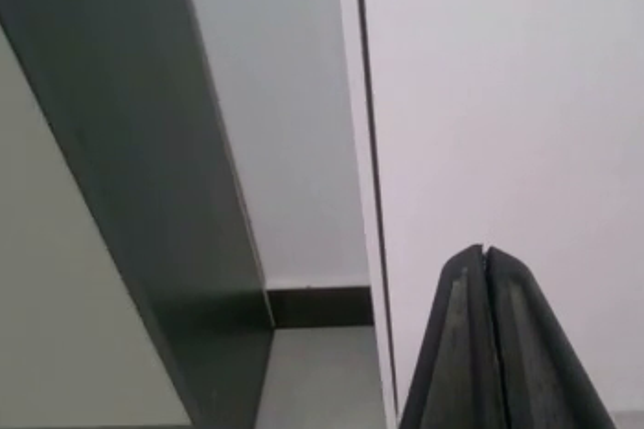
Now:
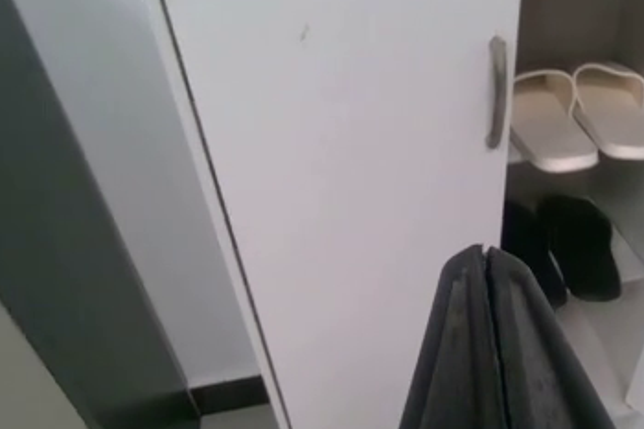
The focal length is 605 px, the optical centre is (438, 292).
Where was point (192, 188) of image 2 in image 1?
out of view
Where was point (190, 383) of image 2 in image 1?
[269, 283]
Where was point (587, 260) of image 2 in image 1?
out of view
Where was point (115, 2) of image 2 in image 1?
out of view
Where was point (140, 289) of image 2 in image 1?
[226, 140]
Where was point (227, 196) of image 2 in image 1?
out of view
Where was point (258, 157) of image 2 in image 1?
out of view
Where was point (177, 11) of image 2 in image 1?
out of view
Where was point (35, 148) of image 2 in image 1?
out of view
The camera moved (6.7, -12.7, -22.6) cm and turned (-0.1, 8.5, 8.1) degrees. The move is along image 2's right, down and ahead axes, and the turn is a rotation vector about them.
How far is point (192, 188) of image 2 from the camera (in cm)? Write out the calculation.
In image 1: out of view, so can't triangulate
Depth ≈ 78.8 cm
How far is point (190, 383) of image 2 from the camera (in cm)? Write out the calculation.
In image 1: (269, 283)
Lens distortion: small
Without the rotation = (269, 283) rotated by (0.1, -8.5, -8.1) degrees = (168, 313)
Shift in y = 313 − 383 = -70 px
Pixels from centre = 313 − 292 = 21 px
Depth = (focal length × move down − pixels from centre × move ahead) ÷ shift = (605 × (-12.7) − 21 × (-22.6)) ÷ (-70) = (-7683.5 − (-474.6)) ÷ (-70) = -7208.9 ÷ (-70) = 103.0 cm
